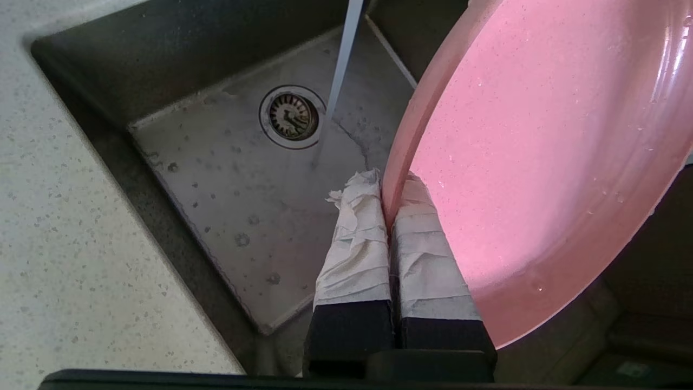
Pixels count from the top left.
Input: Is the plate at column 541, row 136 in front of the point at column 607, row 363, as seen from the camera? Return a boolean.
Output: true
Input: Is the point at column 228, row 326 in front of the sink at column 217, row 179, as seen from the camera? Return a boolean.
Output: true
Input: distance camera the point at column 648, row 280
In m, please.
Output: Seen from the camera, the point at column 648, row 280 lies at a depth of 1.235m.
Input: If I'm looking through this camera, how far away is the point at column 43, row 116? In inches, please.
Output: The camera is separated from the point at column 43, row 116 by 11.8in.
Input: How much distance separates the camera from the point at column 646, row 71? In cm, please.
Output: Looking through the camera, the point at column 646, row 71 is about 17.1cm away.
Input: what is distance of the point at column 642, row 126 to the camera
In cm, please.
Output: The z-distance from the camera to the point at column 642, row 126 is 18.5cm.
